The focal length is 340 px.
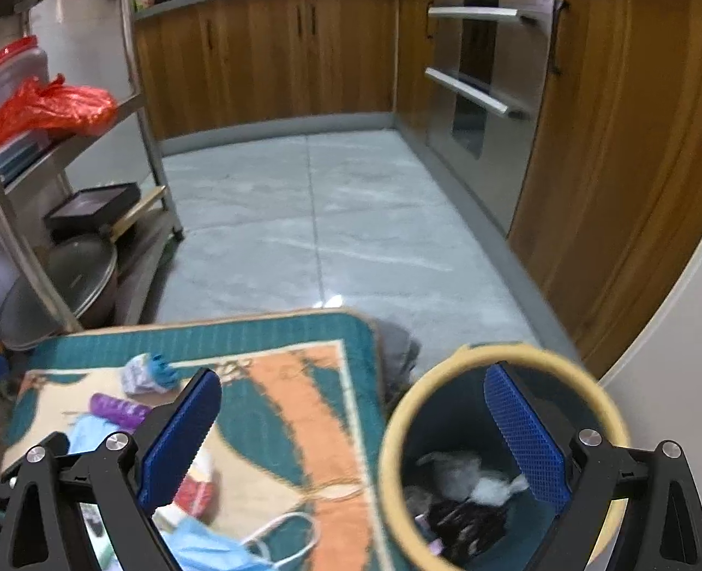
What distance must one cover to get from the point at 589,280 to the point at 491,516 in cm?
40.1

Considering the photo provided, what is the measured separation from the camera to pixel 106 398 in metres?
0.286

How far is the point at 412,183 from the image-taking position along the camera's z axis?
1.144 metres

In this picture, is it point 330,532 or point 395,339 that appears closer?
point 330,532

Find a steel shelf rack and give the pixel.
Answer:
[54, 177]

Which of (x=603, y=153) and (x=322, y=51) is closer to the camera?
(x=603, y=153)

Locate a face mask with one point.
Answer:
(222, 554)

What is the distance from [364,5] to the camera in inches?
43.09

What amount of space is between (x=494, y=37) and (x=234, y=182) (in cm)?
100.5

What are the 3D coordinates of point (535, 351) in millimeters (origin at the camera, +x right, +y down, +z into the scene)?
(201, 74, 322)

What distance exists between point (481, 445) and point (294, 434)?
29.0 cm

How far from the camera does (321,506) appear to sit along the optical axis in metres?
0.248

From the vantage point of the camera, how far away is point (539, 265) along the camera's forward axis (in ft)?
1.990

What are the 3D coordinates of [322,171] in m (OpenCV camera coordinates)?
(-0.108, -0.430, 1.215)

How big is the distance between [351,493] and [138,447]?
246 millimetres

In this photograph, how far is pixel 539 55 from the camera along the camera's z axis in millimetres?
445

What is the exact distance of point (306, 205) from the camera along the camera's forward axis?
1.040 m

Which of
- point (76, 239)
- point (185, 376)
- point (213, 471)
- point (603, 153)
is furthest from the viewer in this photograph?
point (76, 239)

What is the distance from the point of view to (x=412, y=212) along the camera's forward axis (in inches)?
39.48
